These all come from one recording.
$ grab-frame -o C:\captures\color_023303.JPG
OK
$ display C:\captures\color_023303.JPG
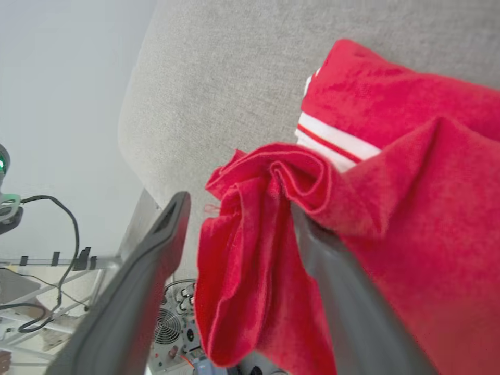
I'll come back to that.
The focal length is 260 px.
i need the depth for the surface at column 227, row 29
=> It's roughly 9.8 inches from the lens.
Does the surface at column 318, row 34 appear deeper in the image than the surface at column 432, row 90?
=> yes
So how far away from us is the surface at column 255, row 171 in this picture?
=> Estimated at 4.9 inches.
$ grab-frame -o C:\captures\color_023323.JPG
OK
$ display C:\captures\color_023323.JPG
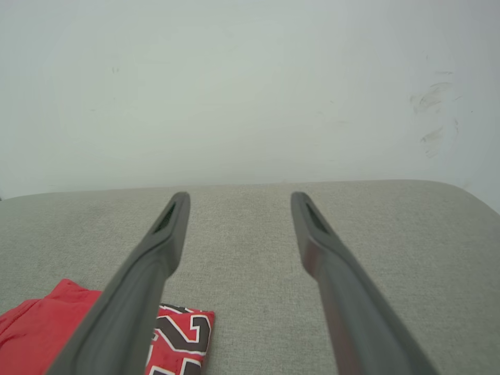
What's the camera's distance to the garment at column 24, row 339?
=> Roughly 8.8 inches.
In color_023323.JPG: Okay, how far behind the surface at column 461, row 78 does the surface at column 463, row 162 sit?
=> The surface at column 463, row 162 is farther by 3.4 inches.
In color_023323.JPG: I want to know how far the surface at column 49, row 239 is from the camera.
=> About 16.2 inches.
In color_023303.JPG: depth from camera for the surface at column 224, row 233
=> 5.0 inches or so.
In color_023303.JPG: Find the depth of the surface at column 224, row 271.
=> Approximately 5.0 inches.
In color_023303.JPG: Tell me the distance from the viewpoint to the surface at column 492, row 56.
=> Estimated at 4.5 inches.
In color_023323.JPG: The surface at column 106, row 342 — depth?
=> Close to 2.0 inches.
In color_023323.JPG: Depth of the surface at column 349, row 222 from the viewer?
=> Somewhere near 15.2 inches.
